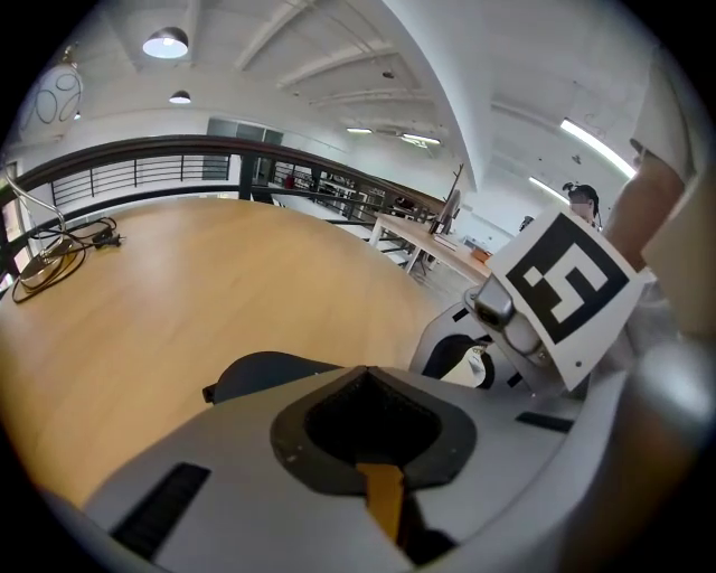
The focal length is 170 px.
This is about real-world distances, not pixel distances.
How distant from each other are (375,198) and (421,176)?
260.5 centimetres

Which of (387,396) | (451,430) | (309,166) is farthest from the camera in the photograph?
(309,166)

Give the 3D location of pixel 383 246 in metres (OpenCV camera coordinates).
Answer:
(0.338, -0.562, 2.394)

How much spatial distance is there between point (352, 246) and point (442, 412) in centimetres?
44.6

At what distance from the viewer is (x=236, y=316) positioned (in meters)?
0.17

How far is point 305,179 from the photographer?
13.592 ft

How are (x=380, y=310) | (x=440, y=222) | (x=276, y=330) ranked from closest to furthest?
1. (x=276, y=330)
2. (x=380, y=310)
3. (x=440, y=222)

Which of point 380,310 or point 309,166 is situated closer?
point 380,310

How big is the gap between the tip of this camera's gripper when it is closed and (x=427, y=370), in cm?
6.8

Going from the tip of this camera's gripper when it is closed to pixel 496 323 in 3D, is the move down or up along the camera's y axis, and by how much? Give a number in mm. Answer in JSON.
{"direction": "up", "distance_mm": 26}

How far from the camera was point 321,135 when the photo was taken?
14.827ft

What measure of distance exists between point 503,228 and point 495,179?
149.1cm

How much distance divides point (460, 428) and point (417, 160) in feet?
20.54

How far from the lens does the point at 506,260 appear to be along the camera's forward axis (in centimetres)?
8.7

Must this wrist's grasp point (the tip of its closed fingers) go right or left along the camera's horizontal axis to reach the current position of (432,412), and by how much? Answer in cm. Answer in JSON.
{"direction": "right", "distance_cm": 1.9}

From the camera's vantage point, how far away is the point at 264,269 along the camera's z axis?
0.26 metres

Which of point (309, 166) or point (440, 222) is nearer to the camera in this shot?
point (309, 166)

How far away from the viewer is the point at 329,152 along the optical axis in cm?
502.3

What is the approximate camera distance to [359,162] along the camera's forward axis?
17.528 feet

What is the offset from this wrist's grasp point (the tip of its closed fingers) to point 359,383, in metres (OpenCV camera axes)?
(-0.008, 0.006, -0.016)

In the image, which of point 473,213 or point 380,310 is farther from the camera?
point 473,213

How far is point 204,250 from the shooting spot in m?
0.24

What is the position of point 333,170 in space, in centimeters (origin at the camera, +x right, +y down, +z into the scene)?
(-17.0, -75.7, 97.9)

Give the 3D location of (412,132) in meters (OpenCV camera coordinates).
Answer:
(1.545, -4.518, 3.842)

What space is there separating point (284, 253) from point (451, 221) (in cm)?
248.4

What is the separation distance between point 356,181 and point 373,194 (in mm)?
2421

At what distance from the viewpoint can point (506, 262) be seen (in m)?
0.09
